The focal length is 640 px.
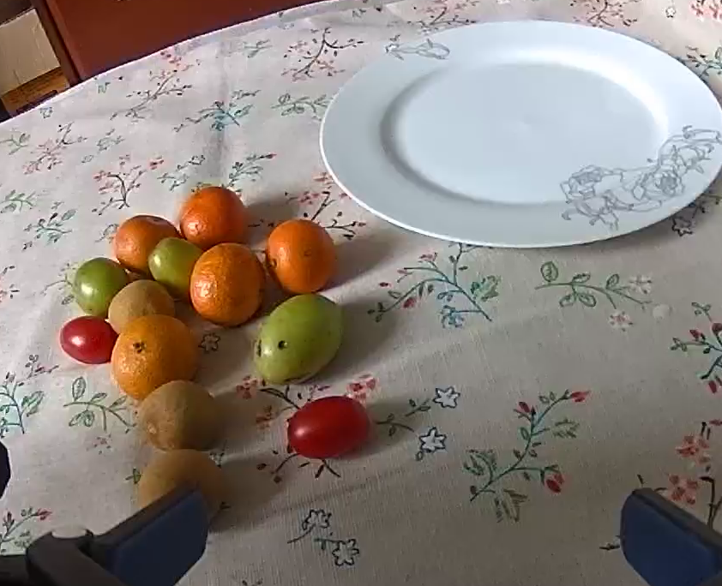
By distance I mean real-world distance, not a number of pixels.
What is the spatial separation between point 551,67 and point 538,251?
15.2cm

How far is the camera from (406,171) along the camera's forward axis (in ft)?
0.97

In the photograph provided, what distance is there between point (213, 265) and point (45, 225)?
173 millimetres

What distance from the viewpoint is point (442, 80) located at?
35.2 centimetres

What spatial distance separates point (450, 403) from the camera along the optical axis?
0.702 feet

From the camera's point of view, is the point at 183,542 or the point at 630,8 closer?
the point at 183,542

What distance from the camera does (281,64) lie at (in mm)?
411

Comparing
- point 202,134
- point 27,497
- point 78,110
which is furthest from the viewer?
point 78,110

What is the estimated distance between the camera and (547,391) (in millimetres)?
208

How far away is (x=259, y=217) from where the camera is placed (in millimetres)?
308

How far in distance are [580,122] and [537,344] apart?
142mm

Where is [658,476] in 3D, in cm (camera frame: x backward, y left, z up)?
(-17.7, -9.2, -5.6)

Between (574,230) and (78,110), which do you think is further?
(78,110)

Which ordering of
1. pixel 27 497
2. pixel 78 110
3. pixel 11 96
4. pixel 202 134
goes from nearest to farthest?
pixel 27 497 < pixel 202 134 < pixel 78 110 < pixel 11 96

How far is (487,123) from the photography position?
317 mm

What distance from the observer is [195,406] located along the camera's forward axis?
0.21 metres

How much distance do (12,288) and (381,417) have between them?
232mm

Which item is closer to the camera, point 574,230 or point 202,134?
point 574,230

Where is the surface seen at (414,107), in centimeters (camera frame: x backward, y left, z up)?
(-33.8, -2.8, 10.2)

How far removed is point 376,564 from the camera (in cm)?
17.8

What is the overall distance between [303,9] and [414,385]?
33.7cm

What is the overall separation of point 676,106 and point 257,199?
0.22 meters

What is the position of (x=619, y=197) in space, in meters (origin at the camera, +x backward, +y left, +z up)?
(-0.253, -0.108, 0.042)
